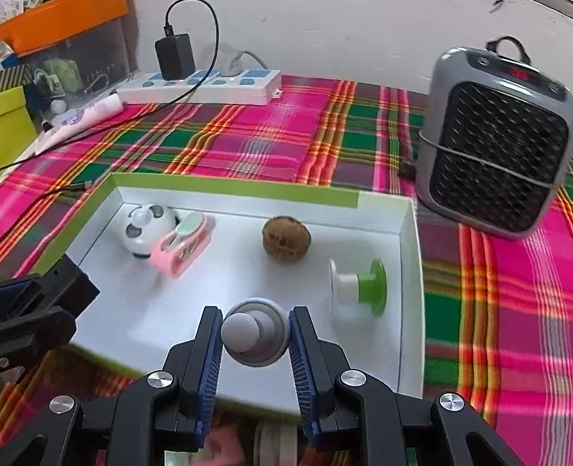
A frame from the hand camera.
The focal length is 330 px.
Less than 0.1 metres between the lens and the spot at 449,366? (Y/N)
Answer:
N
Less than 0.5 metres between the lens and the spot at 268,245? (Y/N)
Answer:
Y
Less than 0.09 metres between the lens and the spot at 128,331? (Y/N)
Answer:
N
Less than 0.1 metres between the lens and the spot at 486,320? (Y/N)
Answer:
N
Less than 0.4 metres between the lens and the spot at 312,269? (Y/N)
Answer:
Y
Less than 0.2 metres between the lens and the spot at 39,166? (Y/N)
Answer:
N
